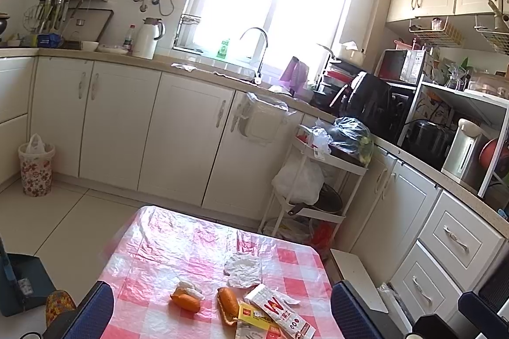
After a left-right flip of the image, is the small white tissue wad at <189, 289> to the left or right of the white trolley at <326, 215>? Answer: right
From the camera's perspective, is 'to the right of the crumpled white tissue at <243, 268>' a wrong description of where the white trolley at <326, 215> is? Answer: no
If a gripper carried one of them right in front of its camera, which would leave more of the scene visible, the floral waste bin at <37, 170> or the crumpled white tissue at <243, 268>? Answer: the crumpled white tissue
